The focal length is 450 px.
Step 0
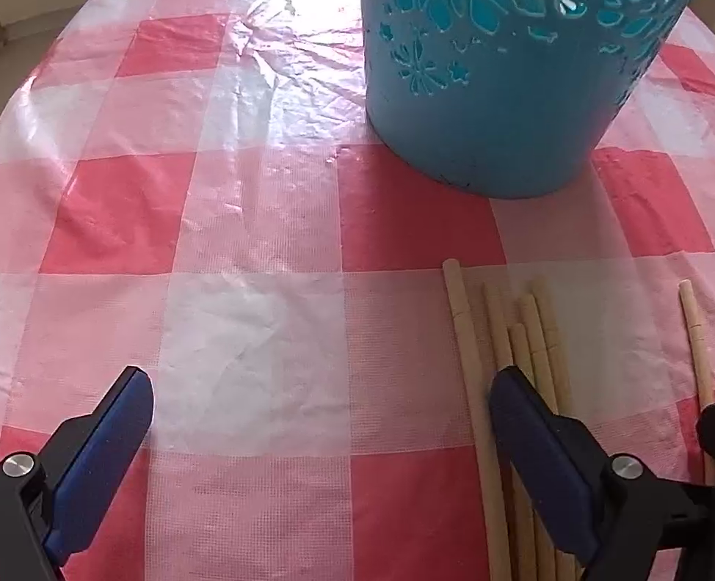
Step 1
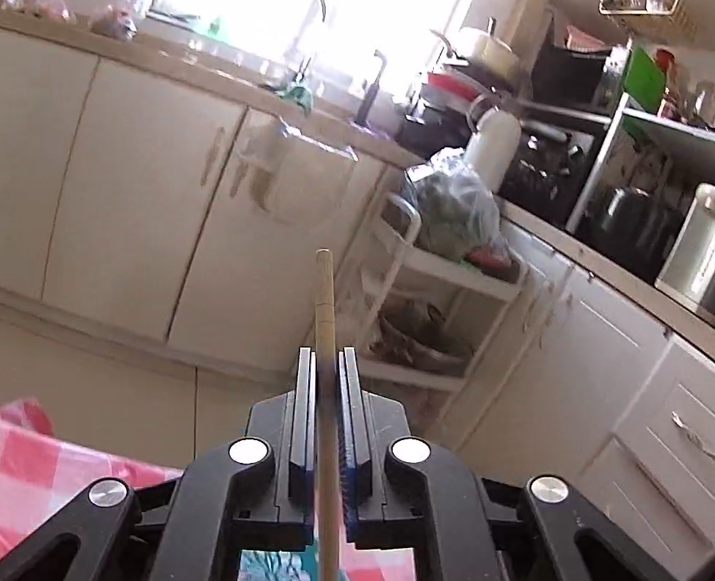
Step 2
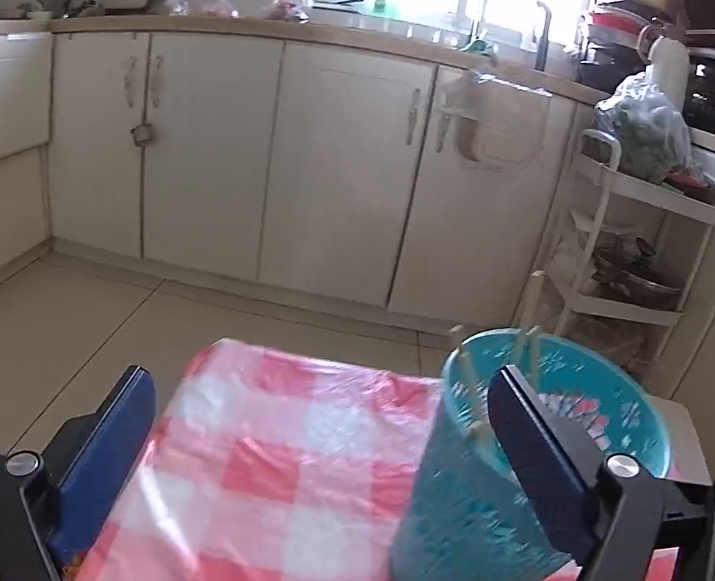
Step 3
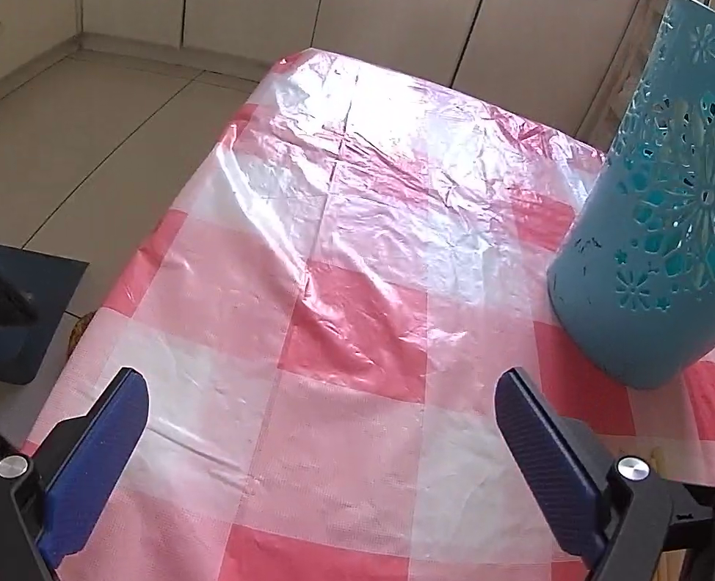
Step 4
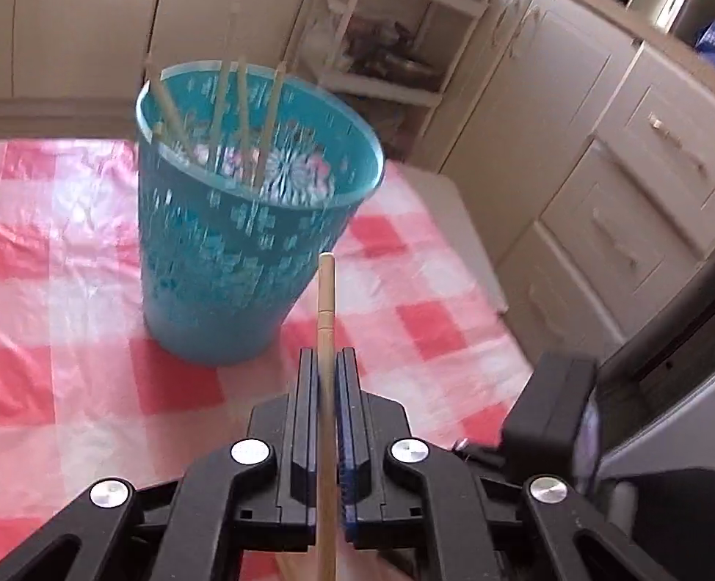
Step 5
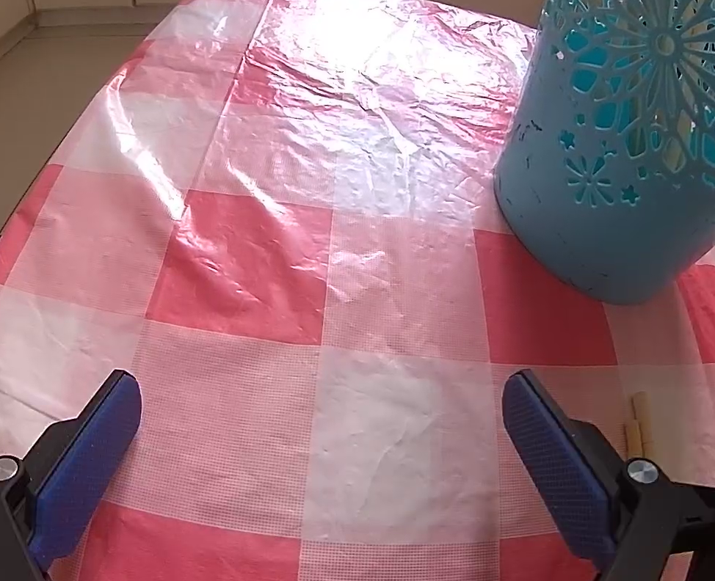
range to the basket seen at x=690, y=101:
8.9 centimeters.
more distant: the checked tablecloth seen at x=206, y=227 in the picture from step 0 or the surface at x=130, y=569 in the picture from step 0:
The checked tablecloth seen at x=206, y=227 in the picture from step 0.
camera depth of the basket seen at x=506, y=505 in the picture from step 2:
16.8 centimeters.
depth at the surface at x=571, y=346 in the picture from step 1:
91.1 centimeters.
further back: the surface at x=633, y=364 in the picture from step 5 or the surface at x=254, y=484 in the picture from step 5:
The surface at x=633, y=364 in the picture from step 5.
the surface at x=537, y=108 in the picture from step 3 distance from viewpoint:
104.3 centimeters.
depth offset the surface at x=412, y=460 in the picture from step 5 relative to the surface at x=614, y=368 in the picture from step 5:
-2.8 centimeters.
